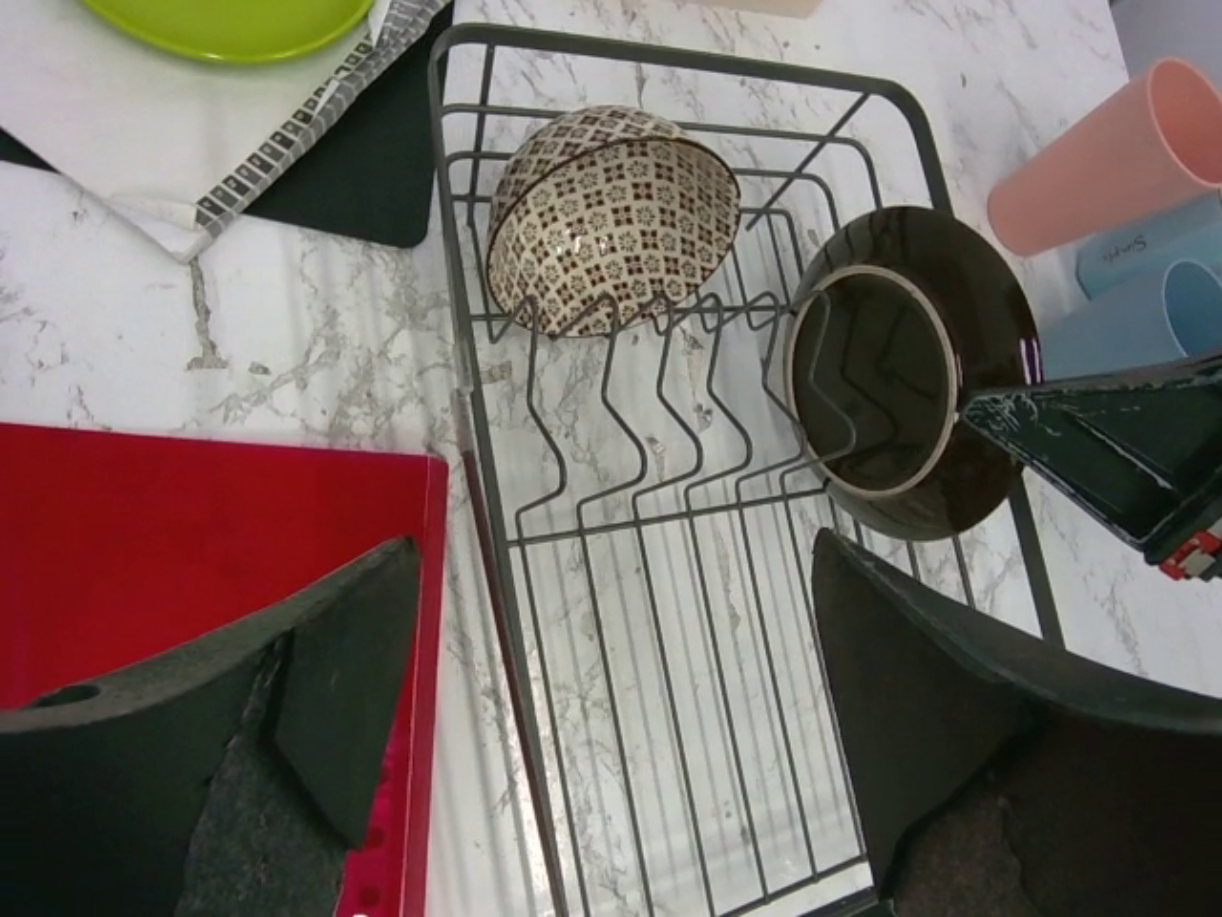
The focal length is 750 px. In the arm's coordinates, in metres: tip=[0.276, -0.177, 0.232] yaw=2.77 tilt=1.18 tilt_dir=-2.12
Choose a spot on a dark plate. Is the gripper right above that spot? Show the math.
Dark plate: at (919, 323)
Going straight down, the gripper lands at: (429, 615)
Error right in the picture ≈ 0.184 m
Error up in the picture ≈ 0.122 m
Picture right, in the arm's axes = (cos(yaw), sin(yaw)) = (cos(2.77), sin(2.77)) = (-0.932, 0.363)
Picture up, in the arm's axes = (-sin(yaw), cos(yaw)) = (-0.363, -0.932)
Move = error right × picture right + error up × picture up = 0.184 × (-0.932, 0.363) + 0.122 × (-0.363, -0.932) = (-0.216, -0.047) m
New position = tip + move = (0.276, -0.177) + (-0.216, -0.047) = (0.060, -0.224) m
Length of the move = √((-0.216)² + (-0.047)²) = 0.221 m
Lined up (within 0.02 m)? 0.221 ≥ 0.02, so no
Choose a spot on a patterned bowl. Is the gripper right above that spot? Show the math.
Patterned bowl: at (613, 209)
Going straight down, the gripper lands at: (429, 615)
Error right in the picture ≈ 0.046 m
Error up in the picture ≈ 0.157 m
Picture right, in the arm's axes = (cos(yaw), sin(yaw)) = (cos(2.77), sin(2.77)) = (-0.932, 0.363)
Picture up, in the arm's axes = (-sin(yaw), cos(yaw)) = (-0.363, -0.932)
Move = error right × picture right + error up × picture up = 0.046 × (-0.932, 0.363) + 0.157 × (-0.363, -0.932) = (-0.100, -0.130) m
New position = tip + move = (0.276, -0.177) + (-0.100, -0.130) = (0.176, -0.307) m
Length of the move = √((-0.100)² + (-0.130)²) = 0.164 m
Lined up (within 0.02 m)? 0.164 ≥ 0.02, so no
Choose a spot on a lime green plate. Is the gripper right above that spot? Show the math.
Lime green plate: at (218, 29)
Going straight down, the gripper lands at: (429, 615)
Error right in the picture ≈ -0.117 m
Error up in the picture ≈ 0.258 m
Picture right, in the arm's axes = (cos(yaw), sin(yaw)) = (cos(2.77), sin(2.77)) = (-0.932, 0.363)
Picture up, in the arm's axes = (-sin(yaw), cos(yaw)) = (-0.363, -0.932)
Move = error right × picture right + error up × picture up = -0.117 × (-0.932, 0.363) + 0.258 × (-0.363, -0.932) = (0.015, -0.283) m
New position = tip + move = (0.276, -0.177) + (0.015, -0.283) = (0.291, -0.460) m
Length of the move = √(0.015² + (-0.283)²) = 0.283 m
Lined up (within 0.02 m)? 0.283 ≥ 0.02, so no
